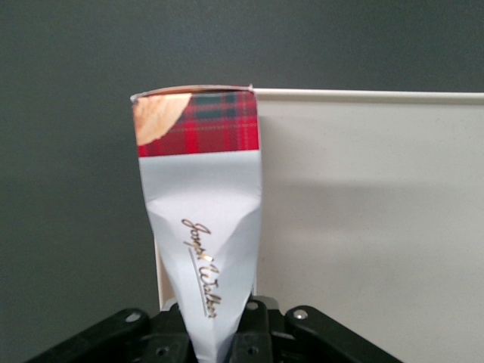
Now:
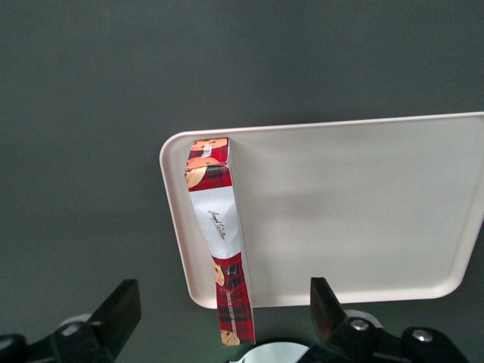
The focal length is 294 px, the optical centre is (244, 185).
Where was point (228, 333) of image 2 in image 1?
out of view
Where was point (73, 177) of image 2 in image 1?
[3, 161]
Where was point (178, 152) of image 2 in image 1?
hidden
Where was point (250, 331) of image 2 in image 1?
out of view
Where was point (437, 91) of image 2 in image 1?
out of view
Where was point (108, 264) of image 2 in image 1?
[39, 321]
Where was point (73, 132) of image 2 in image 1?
[14, 81]
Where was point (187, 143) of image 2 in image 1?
hidden
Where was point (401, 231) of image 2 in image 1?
out of view
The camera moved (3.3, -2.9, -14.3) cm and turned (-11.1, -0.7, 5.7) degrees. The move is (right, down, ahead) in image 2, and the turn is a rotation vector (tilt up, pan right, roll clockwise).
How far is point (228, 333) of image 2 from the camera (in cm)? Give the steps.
In image 1: out of view, so can't triangulate
Depth by eye ≈ 34.0 cm
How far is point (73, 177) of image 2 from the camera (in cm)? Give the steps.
In image 1: (3, 161)
Lens distortion: small
With the camera's turn undone = (3, 161) rotated by (11.1, 0.7, -5.7) degrees = (-2, 127)
Shift in x = -2 - 73 = -75 px
Pixels from centre = -2 - 244 = -246 px
Depth = (focal length * move right - pixels from centre * move ahead) / shift = (294 * 3.3 - (-246) * (-14.3)) / (-75) = (970.2 - 3517.8) / (-75) = -2547.6 / (-75) = 34.0 cm
